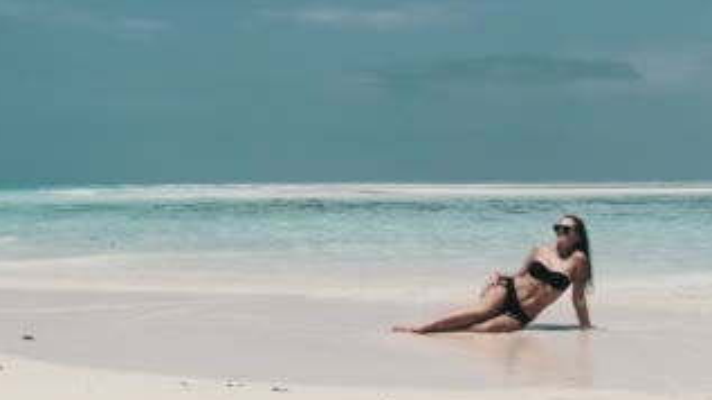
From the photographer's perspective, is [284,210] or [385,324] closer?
[385,324]

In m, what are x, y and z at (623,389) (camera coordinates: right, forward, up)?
(1.95, 8.53, -1.38)

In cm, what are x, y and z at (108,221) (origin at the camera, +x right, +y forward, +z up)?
(-866, 4056, -75)

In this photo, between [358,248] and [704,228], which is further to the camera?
[704,228]

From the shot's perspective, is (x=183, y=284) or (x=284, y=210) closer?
(x=183, y=284)

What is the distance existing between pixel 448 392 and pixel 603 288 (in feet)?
29.2

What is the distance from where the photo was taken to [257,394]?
814 cm

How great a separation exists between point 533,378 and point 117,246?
1866 cm

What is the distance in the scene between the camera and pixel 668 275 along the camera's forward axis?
1851 cm

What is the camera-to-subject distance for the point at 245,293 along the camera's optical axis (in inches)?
639

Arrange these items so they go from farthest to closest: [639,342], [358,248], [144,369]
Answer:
[358,248] > [639,342] > [144,369]

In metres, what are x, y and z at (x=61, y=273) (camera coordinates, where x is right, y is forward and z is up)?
(-5.03, 19.80, -1.25)

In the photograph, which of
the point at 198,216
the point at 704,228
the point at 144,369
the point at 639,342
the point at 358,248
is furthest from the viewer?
the point at 198,216

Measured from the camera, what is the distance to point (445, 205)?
55684mm

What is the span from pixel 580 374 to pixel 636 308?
5.17m

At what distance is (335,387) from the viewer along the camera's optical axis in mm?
8613

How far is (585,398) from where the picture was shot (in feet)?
26.2

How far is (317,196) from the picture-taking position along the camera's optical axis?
79.1 metres

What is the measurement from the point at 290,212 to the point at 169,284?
97.0 ft

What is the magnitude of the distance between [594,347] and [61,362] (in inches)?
193

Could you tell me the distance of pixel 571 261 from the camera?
12.6 m

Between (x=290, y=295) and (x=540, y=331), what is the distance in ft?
14.6

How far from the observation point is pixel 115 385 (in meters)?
8.49
